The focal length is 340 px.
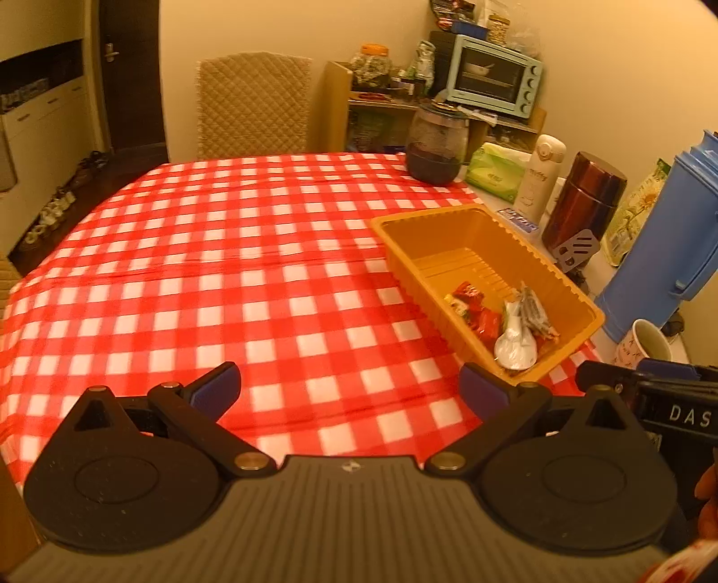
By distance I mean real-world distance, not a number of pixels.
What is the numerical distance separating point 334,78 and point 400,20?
17.87 inches

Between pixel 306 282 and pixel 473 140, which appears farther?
pixel 473 140

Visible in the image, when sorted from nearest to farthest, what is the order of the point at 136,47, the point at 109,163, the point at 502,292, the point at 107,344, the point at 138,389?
the point at 138,389, the point at 107,344, the point at 502,292, the point at 136,47, the point at 109,163

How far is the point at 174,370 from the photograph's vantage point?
30.0 cm

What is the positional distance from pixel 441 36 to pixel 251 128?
0.861 meters

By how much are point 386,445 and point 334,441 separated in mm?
47

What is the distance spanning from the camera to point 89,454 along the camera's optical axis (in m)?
0.049

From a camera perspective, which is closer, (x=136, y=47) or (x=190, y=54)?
(x=190, y=54)

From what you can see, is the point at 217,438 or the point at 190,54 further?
the point at 190,54

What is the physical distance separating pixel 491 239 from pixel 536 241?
6.68 inches

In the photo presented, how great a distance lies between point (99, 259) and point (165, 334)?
207mm

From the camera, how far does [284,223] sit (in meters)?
0.504

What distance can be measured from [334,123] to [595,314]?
1.133m

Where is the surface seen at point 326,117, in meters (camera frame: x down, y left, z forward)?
(-0.696, 0.099, 1.286)

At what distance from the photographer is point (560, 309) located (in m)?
0.385

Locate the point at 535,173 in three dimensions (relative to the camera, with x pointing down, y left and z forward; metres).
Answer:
(-0.209, -0.353, 0.545)

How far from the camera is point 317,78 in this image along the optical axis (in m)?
1.237

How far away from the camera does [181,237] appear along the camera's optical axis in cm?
45.6

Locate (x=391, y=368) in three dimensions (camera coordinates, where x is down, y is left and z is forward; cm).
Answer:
(8.7, -4.2, 33.6)

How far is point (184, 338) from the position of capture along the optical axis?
33.1 centimetres

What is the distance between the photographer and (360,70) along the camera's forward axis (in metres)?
1.106

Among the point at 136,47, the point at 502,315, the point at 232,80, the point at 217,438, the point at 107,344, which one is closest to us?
the point at 217,438

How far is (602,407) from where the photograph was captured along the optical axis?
2.81 inches
